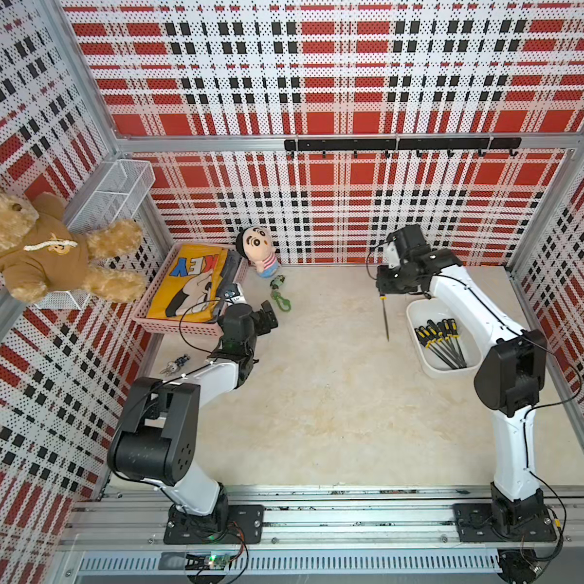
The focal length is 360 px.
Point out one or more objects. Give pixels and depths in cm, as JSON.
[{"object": "green keychain toy", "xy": [284, 304], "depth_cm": 114.0}, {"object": "cartoon boy plush doll", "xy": [257, 244], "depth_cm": 110.2}]
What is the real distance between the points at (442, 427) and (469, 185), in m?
0.69
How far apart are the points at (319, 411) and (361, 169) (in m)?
0.67
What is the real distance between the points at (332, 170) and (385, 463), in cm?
77.9
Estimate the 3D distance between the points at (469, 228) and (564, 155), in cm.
31.8
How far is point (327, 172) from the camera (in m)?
1.01
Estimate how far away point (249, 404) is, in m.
0.92
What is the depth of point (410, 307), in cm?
104.3
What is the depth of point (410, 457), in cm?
84.1
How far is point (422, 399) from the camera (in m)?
0.94
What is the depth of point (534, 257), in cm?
118.2
